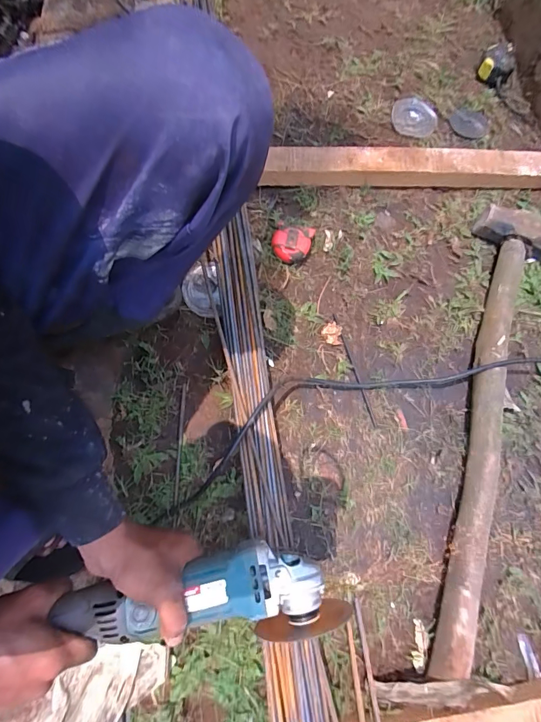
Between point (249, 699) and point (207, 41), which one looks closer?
point (207, 41)

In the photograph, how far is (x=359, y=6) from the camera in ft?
2.78

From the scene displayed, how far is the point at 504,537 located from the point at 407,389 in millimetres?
224

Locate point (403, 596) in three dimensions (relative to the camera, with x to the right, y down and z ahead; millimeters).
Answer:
(164, 290, 471)

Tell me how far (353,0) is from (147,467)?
1.06m

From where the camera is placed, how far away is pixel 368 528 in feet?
1.63

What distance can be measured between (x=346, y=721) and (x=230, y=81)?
606 millimetres

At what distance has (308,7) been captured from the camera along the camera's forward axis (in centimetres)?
80.3

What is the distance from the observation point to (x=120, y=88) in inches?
9.17

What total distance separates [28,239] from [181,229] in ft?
0.41

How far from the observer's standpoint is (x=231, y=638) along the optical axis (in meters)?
0.45

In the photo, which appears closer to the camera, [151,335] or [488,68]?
[151,335]

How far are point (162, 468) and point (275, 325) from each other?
264 millimetres

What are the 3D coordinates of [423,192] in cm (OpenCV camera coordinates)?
(27.5, -30.3, 68.5)

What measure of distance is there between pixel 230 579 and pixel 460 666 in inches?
11.19

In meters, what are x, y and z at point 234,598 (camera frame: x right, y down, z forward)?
(-0.034, 0.221, 0.355)

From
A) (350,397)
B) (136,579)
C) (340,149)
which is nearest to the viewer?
(136,579)

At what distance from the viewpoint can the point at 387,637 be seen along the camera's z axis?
461 millimetres

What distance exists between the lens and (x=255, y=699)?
0.43 meters

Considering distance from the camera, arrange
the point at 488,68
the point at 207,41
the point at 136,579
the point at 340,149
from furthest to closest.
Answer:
1. the point at 488,68
2. the point at 340,149
3. the point at 136,579
4. the point at 207,41

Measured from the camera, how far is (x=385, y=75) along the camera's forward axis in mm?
751

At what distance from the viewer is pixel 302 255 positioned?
613mm

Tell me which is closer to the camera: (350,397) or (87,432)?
(87,432)
